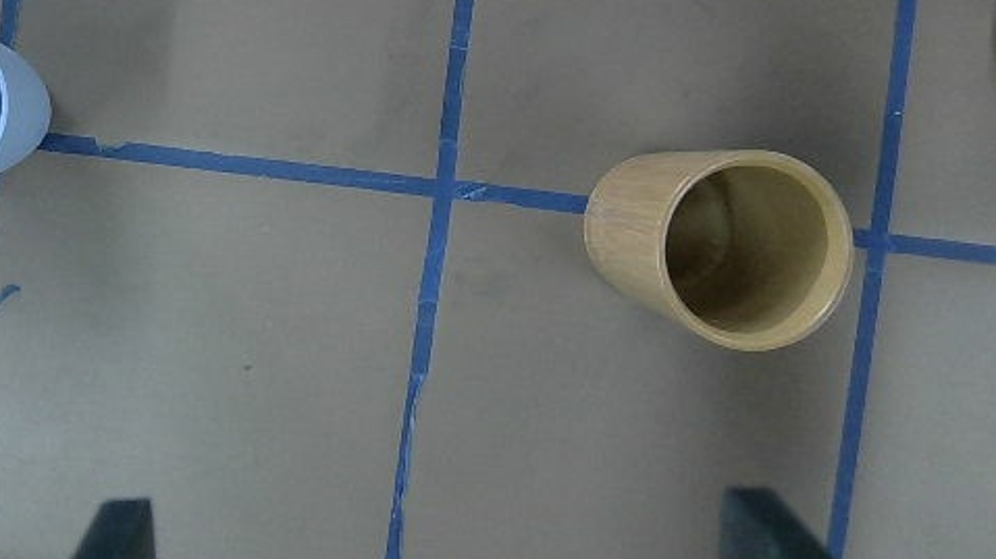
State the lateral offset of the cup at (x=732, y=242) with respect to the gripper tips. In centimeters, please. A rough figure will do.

right 18 centimeters

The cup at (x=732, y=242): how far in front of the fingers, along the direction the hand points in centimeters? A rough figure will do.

35 centimeters

